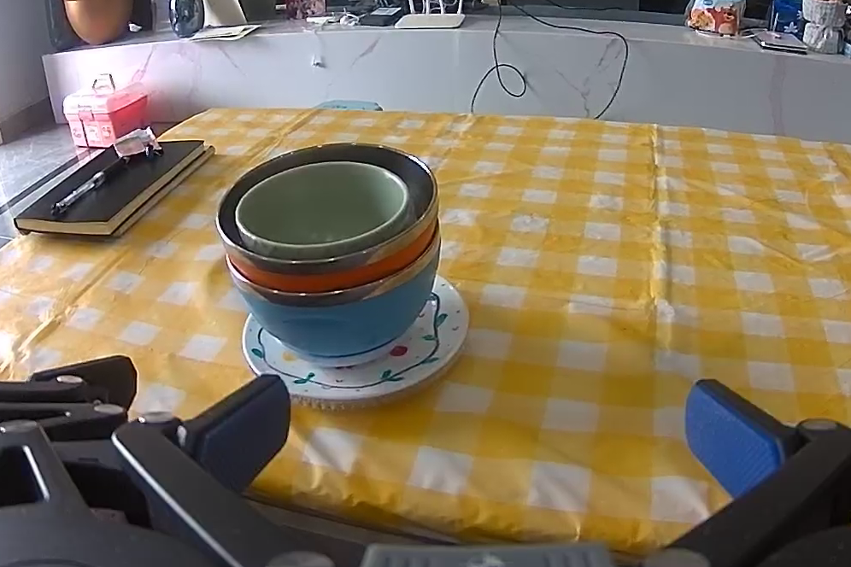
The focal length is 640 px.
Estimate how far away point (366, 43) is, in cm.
183.5
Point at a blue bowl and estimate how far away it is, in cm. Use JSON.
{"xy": [350, 332], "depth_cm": 34.1}
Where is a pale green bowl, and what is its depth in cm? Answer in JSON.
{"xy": [326, 208], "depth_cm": 38.2}
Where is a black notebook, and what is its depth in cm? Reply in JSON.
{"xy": [103, 213], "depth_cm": 54.0}
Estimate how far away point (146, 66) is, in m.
2.005
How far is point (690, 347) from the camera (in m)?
0.408
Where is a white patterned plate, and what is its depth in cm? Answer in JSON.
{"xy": [436, 336], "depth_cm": 40.4}
